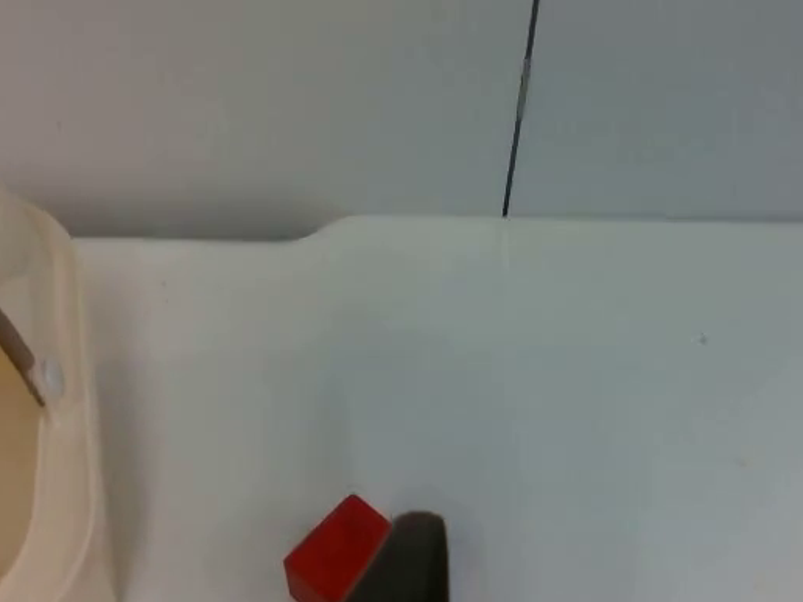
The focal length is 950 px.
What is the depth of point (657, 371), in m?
0.62
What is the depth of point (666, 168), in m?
0.67
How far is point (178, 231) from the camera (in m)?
0.69
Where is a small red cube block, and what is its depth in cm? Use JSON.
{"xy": [327, 563], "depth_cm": 46.7}
